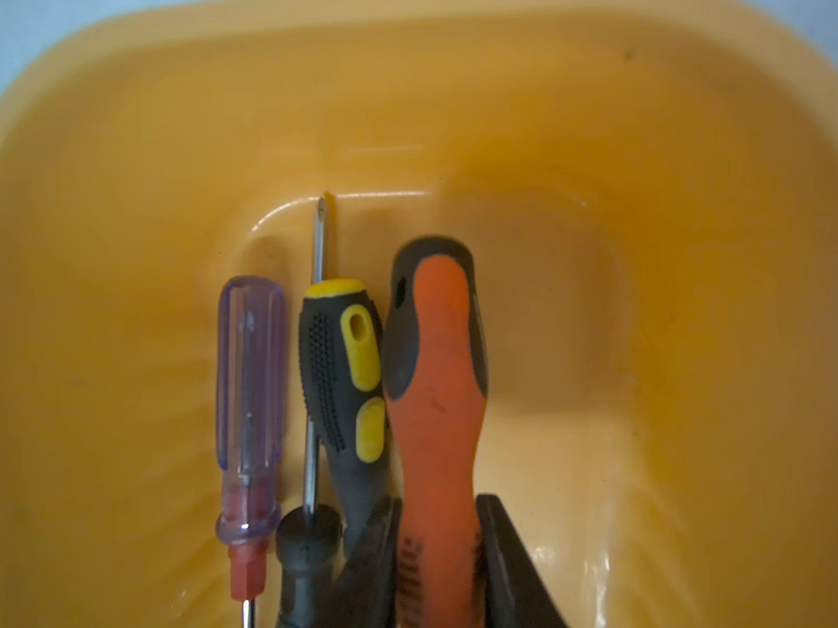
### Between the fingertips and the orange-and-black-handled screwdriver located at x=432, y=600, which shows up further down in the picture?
the orange-and-black-handled screwdriver located at x=432, y=600

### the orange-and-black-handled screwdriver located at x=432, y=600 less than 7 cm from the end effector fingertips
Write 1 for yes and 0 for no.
1

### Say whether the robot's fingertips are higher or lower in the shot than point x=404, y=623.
higher

